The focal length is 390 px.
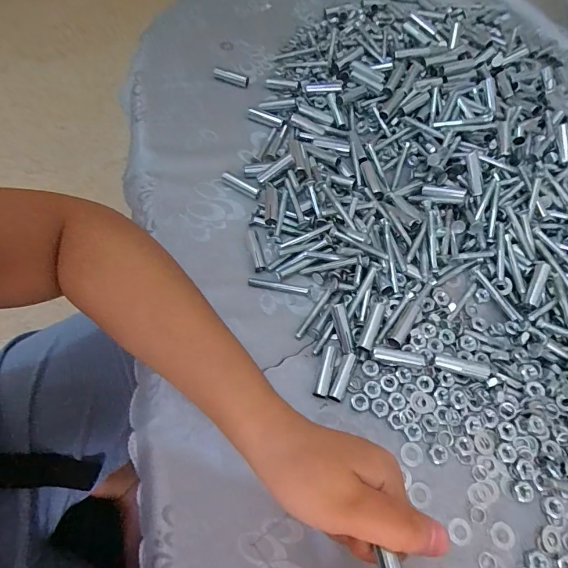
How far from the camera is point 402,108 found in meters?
0.41

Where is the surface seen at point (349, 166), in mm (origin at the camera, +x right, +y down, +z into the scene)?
(67, -119, 392)

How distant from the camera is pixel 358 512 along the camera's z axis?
0.19 m

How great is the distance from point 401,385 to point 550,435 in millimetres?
113

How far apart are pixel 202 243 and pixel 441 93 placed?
31.0 centimetres

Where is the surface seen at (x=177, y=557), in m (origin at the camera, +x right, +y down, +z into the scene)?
(-0.067, 0.171, 0.242)

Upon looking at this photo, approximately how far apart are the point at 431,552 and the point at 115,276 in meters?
0.24

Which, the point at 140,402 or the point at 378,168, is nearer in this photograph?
the point at 140,402

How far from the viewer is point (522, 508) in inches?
10.60

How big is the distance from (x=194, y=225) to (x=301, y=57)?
0.26 m

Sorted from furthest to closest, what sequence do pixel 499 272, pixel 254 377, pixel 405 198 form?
1. pixel 405 198
2. pixel 499 272
3. pixel 254 377

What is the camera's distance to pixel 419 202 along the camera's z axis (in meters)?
0.38

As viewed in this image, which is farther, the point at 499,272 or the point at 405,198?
the point at 405,198

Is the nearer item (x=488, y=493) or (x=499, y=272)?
(x=488, y=493)

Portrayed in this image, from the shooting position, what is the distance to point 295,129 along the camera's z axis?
0.41 metres

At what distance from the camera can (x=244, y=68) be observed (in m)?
0.45

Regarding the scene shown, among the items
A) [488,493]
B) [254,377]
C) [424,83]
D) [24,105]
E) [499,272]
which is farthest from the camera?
[24,105]

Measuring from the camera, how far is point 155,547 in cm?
24.9

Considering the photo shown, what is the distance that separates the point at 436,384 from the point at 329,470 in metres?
0.14

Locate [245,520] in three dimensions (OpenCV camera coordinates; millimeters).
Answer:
(-25, 154, 251)

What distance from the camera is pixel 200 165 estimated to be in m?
0.39

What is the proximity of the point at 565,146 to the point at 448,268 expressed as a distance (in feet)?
0.58

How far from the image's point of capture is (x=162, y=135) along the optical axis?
40.7 cm
